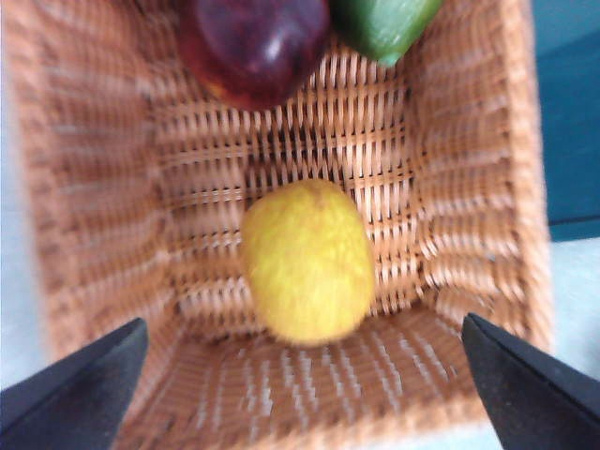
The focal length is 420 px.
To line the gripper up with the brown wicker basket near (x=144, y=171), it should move eight centimetres to the left and two centimetres up.
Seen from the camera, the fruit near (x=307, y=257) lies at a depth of eighteen centimetres.
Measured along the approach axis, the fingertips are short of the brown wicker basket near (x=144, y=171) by nine centimetres.
